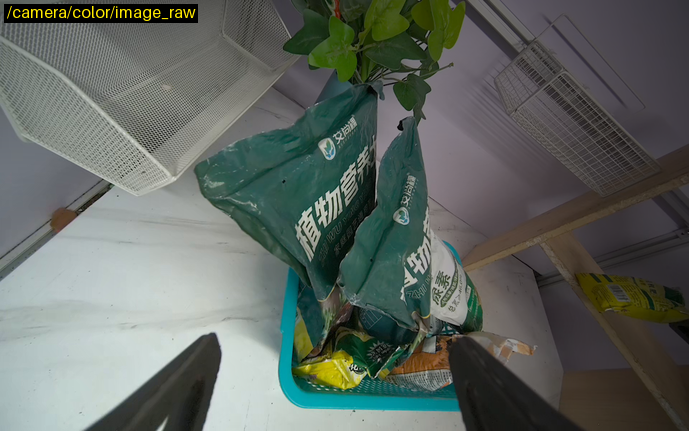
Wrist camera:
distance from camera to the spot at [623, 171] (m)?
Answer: 0.428 m
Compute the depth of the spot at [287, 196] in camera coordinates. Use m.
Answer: 0.170 m
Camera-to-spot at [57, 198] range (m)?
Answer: 0.303 m
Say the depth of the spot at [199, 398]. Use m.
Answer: 0.083 m
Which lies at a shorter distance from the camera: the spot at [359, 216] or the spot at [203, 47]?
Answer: The spot at [359, 216]
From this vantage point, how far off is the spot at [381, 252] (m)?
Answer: 0.211 m
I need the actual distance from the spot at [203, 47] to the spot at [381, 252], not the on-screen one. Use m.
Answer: 0.507 m
